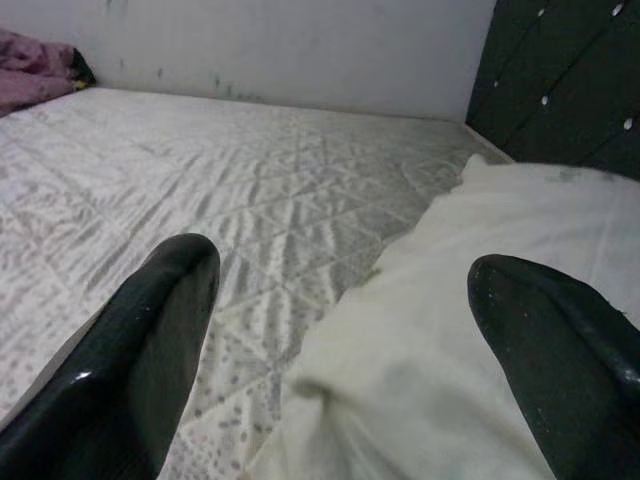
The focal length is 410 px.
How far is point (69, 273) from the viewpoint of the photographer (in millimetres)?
477

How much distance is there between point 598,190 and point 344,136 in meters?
0.755

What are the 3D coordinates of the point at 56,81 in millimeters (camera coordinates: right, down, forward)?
(-775, -464, 1176)

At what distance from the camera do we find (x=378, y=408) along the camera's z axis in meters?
0.244

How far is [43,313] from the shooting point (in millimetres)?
416

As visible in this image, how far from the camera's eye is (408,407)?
0.773 feet

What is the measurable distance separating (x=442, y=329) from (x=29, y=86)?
1317 millimetres

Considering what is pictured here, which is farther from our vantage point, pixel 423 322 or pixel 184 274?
pixel 423 322

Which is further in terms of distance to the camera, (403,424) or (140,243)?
(140,243)

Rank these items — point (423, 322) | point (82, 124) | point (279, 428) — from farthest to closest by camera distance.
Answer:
point (82, 124), point (279, 428), point (423, 322)

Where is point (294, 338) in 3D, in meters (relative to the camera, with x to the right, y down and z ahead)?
(-0.029, 0.103, 0.424)

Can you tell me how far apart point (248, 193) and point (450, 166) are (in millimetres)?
520

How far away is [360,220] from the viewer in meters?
0.677

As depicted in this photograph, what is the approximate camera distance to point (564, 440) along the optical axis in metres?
0.069

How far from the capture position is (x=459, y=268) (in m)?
0.300

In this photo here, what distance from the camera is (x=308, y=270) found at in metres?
0.534

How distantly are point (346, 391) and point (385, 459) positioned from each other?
45mm

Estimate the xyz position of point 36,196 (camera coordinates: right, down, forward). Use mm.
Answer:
(-452, -69, 638)

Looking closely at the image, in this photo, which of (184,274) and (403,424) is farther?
(403,424)

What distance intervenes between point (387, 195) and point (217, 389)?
52.4cm

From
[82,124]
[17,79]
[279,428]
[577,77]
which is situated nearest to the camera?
[279,428]

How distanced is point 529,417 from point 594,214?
0.350 meters

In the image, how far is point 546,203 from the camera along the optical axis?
382 millimetres
